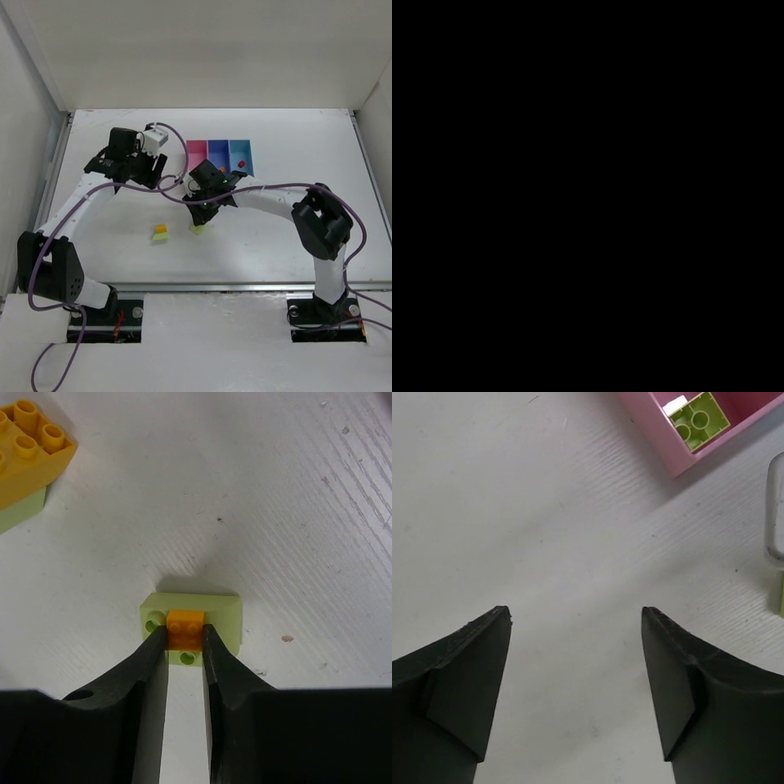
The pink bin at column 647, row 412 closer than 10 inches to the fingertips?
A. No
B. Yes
B
